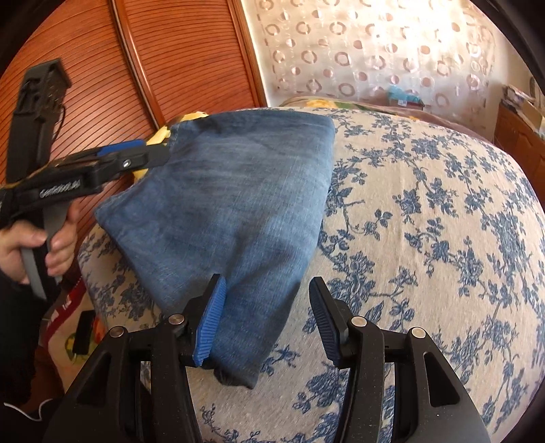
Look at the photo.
Which sits closer to the camera, pixel column 266, row 140 or pixel column 204, row 193, in this frame? Answer: pixel column 204, row 193
What is the distance between pixel column 204, row 193 and pixel column 236, row 109, measured point to point? In mm, please. Answer: 1073 mm
Depth estimate for pixel column 236, row 109, please. In mm, please. Answer: 1046 mm
what depth is pixel column 235, row 154 at
In mm, please. Answer: 210 mm
Quick one: depth of pixel column 255, row 51? In mm, please. Answer: 1628 mm
Say whether pixel column 296, row 214 is located less than 230 mm from the camera that shot this. Answer: yes
Is pixel column 253, row 76 less than 500 mm from the camera? Answer: no
